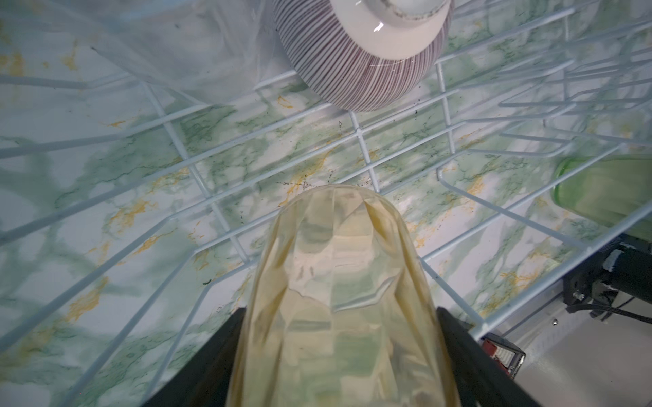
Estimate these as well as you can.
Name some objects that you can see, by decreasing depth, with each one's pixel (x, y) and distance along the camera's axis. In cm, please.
- white wire dish rack: [536, 90], 24.8 cm
- striped bowl: [346, 75], 12.8 cm

